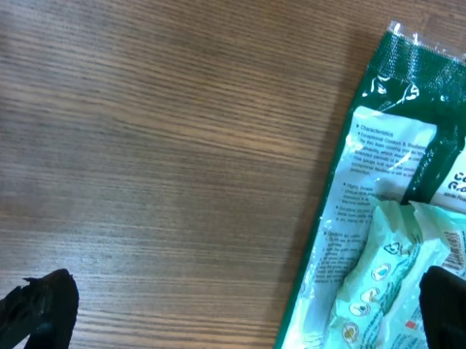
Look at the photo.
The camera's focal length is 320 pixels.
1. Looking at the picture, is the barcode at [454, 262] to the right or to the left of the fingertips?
Right.
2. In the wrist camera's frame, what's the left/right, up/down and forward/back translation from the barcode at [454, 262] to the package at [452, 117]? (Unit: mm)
Left by 1 mm, up by 85 mm, forward by 0 mm.
